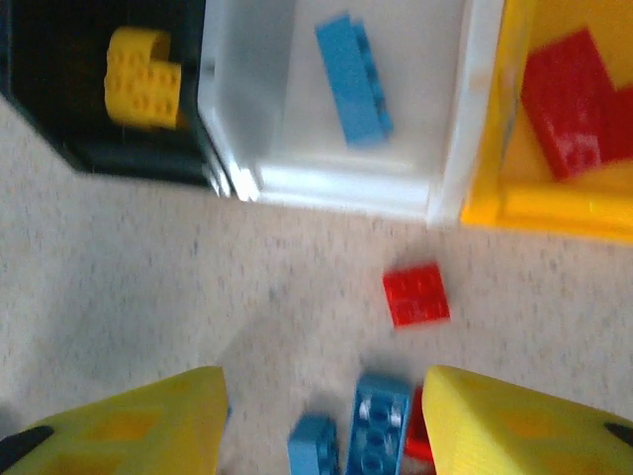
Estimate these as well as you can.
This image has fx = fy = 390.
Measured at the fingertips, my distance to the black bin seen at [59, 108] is 9.3 inches.
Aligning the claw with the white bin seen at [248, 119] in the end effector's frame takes 1.5 inches to the left and 1.6 inches up.
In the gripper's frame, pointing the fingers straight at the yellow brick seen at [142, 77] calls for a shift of 4.1 inches to the left and 2.3 inches up.
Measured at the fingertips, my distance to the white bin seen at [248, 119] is 5.9 inches.
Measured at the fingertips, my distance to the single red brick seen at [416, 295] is 5.1 inches.
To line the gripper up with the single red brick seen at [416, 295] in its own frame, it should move 2.1 inches to the right and 1.9 inches down.
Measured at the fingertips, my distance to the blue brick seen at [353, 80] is 6.2 inches.
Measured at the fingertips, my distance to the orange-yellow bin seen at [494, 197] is 4.8 inches.
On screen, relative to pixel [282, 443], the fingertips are higher.
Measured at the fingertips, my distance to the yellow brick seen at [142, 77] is 8.2 inches.
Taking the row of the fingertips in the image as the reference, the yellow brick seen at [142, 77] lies above it.
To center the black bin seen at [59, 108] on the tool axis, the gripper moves 6.2 inches to the left and 1.7 inches up.
